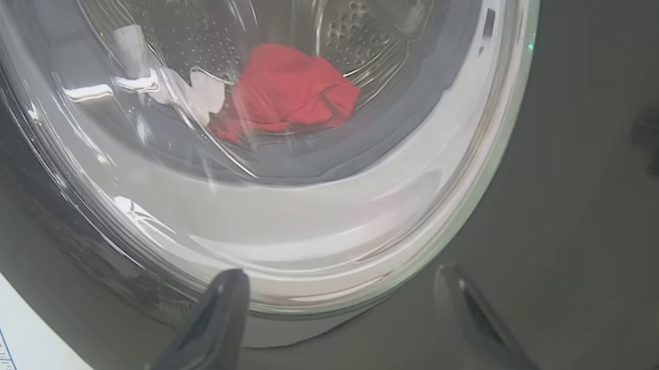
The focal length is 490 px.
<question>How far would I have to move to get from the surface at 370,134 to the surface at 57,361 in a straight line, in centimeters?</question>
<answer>41.0</answer>
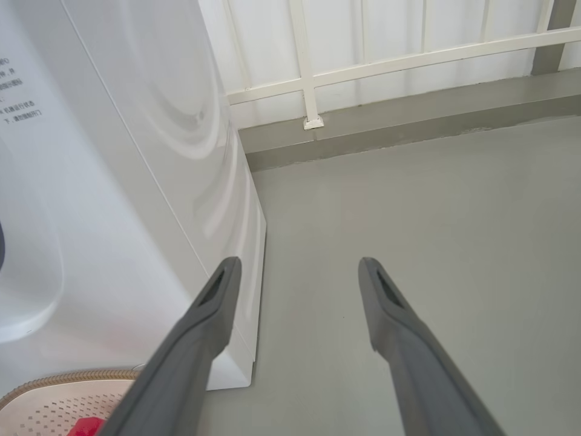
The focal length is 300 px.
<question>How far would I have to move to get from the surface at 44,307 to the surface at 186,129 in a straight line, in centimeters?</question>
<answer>27.3</answer>
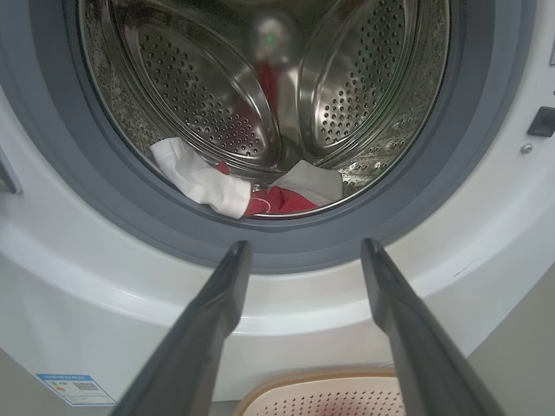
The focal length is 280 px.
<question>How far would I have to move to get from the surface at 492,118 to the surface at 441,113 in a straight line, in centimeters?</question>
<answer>4.3</answer>
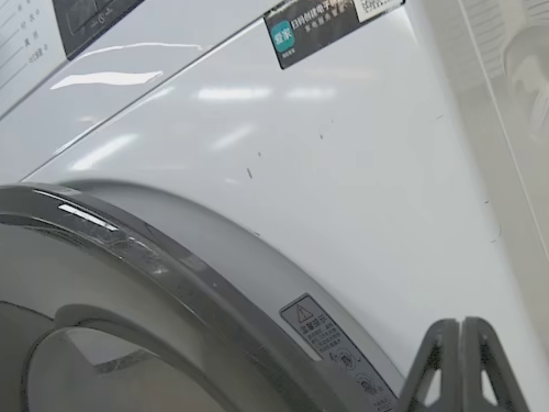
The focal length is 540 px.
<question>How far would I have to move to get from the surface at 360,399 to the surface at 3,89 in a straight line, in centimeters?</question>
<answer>29.7</answer>
